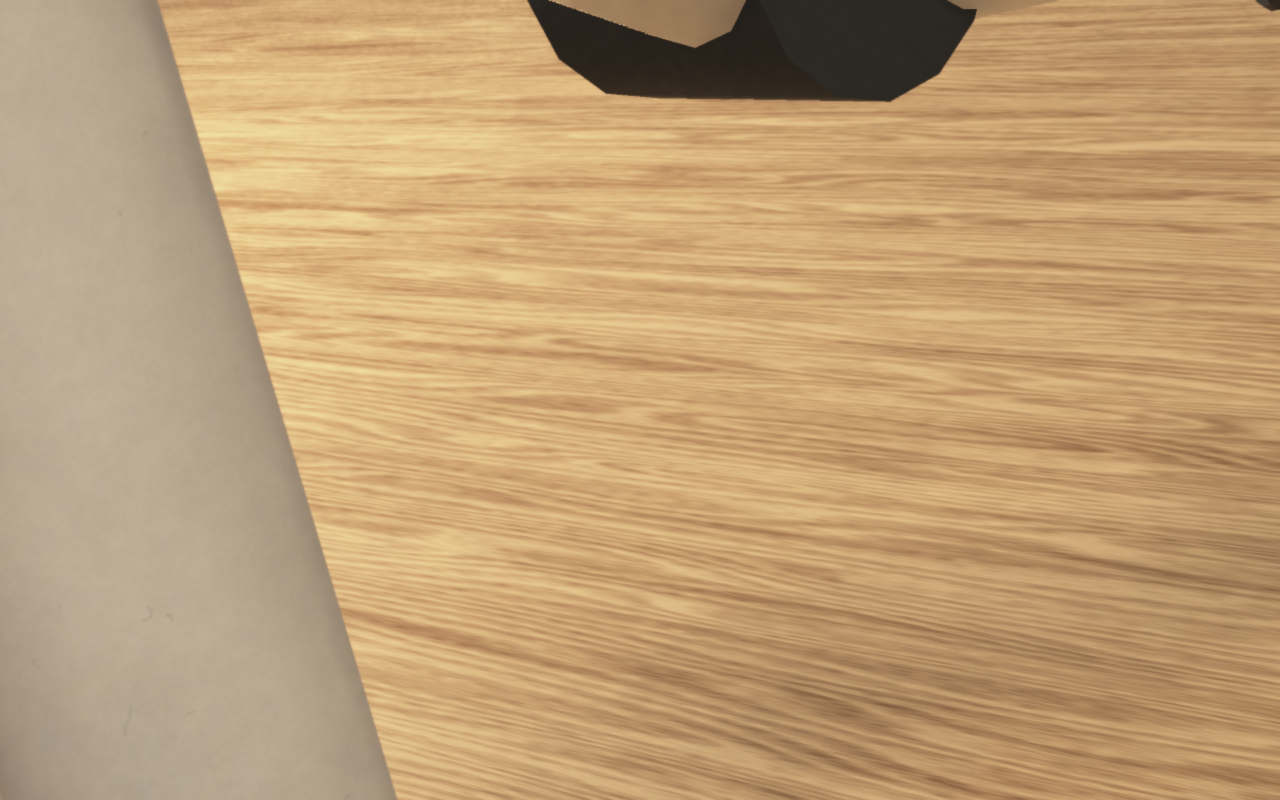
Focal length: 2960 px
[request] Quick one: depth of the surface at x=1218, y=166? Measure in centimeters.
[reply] 133.0 cm, roughly.
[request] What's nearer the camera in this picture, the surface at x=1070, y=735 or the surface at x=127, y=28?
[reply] It's the surface at x=127, y=28.
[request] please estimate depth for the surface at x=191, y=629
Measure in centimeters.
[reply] The surface at x=191, y=629 sits about 41.3 cm away.
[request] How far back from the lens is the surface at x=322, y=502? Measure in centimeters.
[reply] Looks like 125.5 cm.
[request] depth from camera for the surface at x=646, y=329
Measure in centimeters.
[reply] It's 134.5 cm away.
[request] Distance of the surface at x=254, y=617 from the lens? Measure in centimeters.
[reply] I'd say 41.9 cm.
